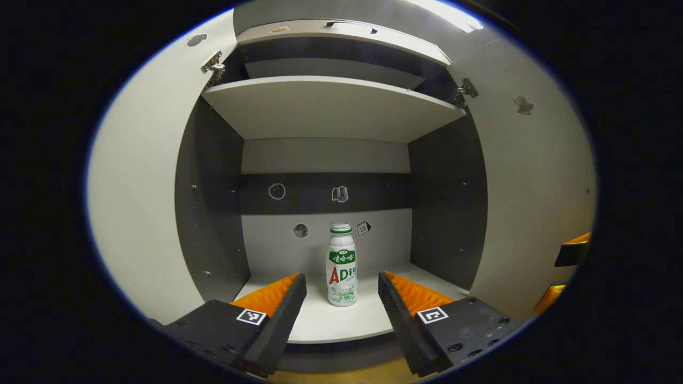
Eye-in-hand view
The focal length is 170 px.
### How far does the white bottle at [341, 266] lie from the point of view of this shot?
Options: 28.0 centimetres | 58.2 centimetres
28.0 centimetres

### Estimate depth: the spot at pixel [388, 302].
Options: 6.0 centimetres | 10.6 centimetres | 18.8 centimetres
10.6 centimetres

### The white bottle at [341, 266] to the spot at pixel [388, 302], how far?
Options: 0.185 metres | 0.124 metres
0.185 metres

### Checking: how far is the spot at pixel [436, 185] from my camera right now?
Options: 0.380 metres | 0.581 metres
0.380 metres

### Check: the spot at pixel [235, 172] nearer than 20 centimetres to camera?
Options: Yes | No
No

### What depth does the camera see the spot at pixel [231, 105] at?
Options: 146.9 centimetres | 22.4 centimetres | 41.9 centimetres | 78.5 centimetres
22.4 centimetres

